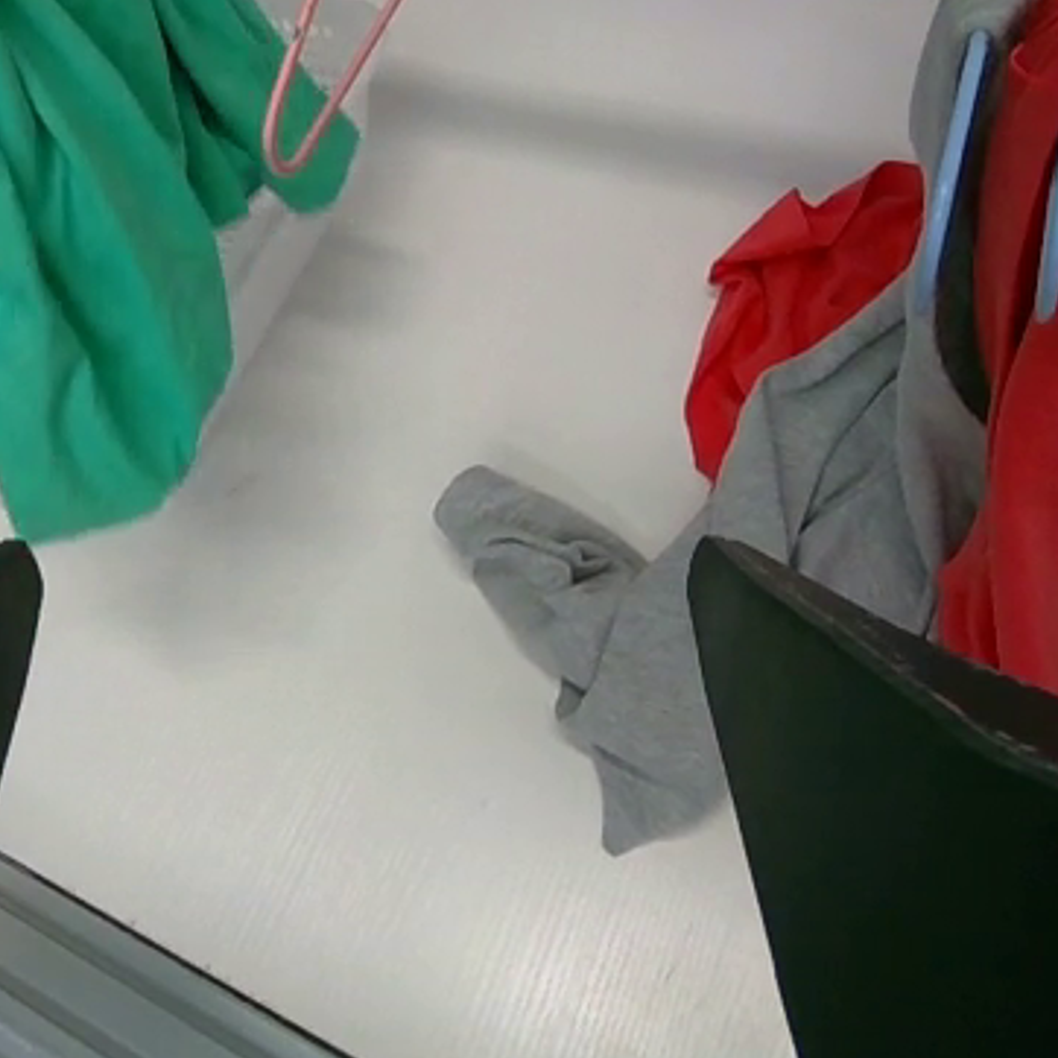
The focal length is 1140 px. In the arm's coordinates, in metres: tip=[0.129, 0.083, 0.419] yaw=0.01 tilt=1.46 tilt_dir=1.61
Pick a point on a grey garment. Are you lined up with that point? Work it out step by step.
Grey garment: at (849, 477)
Going straight down, the gripper lands at: (595, 976)
Gap right in the picture ≈ 0.140 m
Gap up in the picture ≈ 0.195 m
Picture right, in the arm's axes = (cos(yaw), sin(yaw)) = (cos(0.01), sin(0.01)) = (1.000, 0.010)
Picture up, in the arm's axes = (-sin(yaw), cos(yaw)) = (-0.010, 1.000)
Move = gap right × picture right + gap up × picture up = 0.140 × (1.000, 0.010) + 0.195 × (-0.010, 1.000) = (0.138, 0.196) m
New position = tip + move = (0.129, 0.083) + (0.138, 0.196) = (0.267, 0.279) m
Length of the move = √(0.138² + 0.196²) = 0.240 m
Lined up (within 0.02 m)? 0.240 ≥ 0.02, so no
